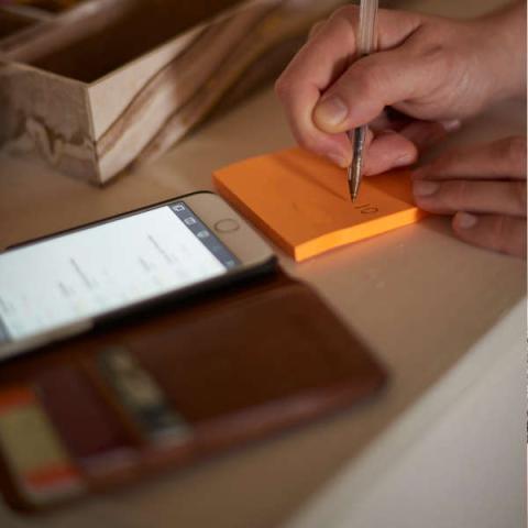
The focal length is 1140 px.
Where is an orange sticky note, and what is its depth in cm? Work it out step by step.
Location: (315, 201)
Edge pixels: (218, 188), (422, 215)
Size in pixels = sqrt((422 - 218)^2 + (215 - 188)^2) = 206 px
Real size ≈ 10.0 cm
Depth = focal length * real size / size in pixels = 1140 * 10.0 / 206 = 55.3 cm
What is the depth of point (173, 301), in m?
0.479
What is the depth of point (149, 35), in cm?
68.2
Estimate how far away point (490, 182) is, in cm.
53.4
